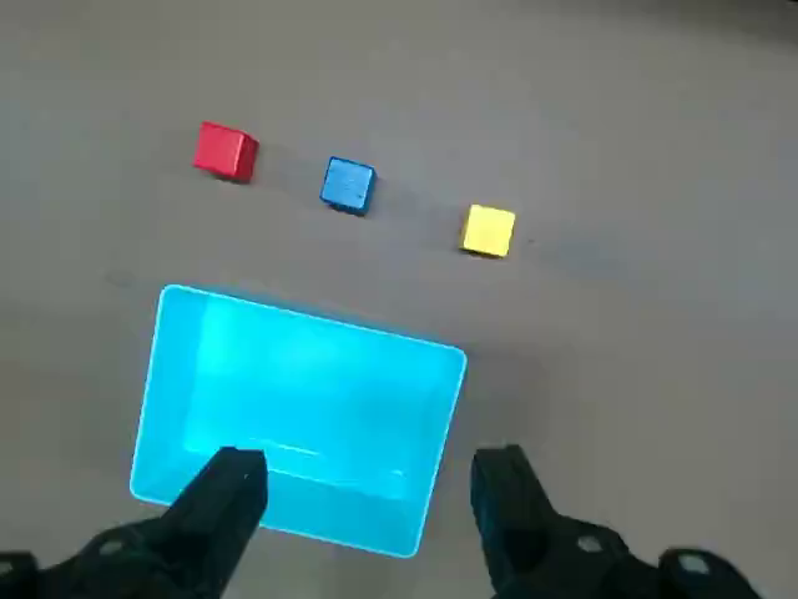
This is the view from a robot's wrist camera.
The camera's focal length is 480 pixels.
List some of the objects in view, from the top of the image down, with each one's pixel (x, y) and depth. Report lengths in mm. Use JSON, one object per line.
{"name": "red cube", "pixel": [230, 154], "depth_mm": 520}
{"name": "blue cube", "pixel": [348, 185], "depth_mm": 521}
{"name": "yellow cube", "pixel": [486, 230], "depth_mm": 528}
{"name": "blue plastic bin", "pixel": [350, 422], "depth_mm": 606}

